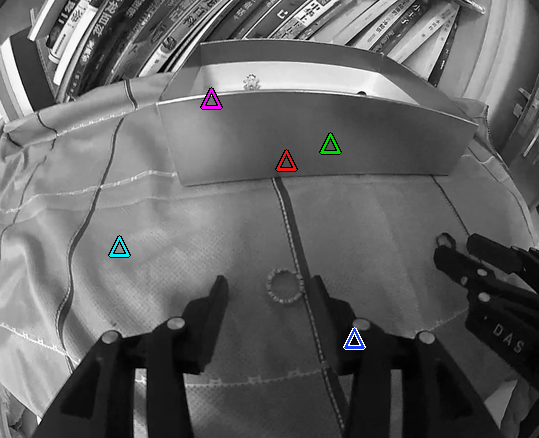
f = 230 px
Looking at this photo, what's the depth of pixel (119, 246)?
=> I'd say 13.5 centimeters.
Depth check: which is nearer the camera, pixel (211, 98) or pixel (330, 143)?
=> The closer one is pixel (211, 98).
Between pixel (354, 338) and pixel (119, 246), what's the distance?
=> Somewhere around 15.2 centimeters.
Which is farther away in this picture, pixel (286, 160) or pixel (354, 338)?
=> I'd go with pixel (286, 160).
